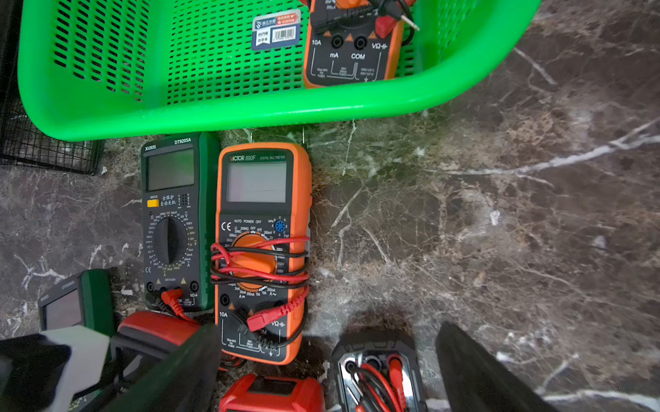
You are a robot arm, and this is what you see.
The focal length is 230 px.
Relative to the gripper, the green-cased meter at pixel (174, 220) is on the left.
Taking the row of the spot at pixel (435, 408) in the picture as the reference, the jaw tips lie above it.
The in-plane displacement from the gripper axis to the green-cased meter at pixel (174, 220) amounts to 157 mm left and 29 mm down.
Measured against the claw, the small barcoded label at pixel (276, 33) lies left.
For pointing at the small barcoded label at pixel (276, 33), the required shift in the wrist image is up.
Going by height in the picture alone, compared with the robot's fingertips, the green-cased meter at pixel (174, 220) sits higher.
